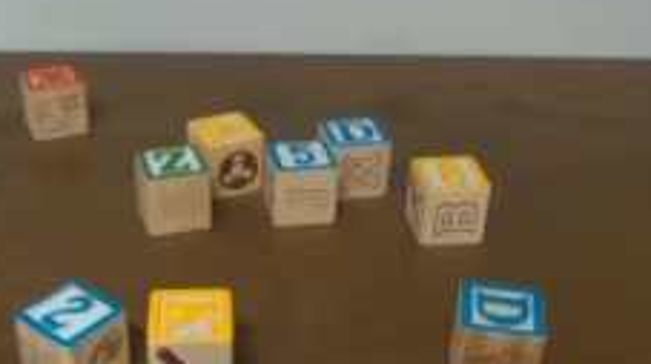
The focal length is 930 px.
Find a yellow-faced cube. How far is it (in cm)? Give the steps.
Pixel: (445, 202)
Opposite edges: (448, 156), (448, 242)
Size in the image = 242 - 156 = 86 px
Real size ≈ 4.0 cm
Distance = focal length × real size / size in the image = 930 × 4.0 / 86 = 43.3 cm
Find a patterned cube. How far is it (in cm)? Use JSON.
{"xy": [70, 325], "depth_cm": 33.4}
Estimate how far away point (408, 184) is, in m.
0.48
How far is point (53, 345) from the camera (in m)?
0.33
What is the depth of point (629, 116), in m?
0.56
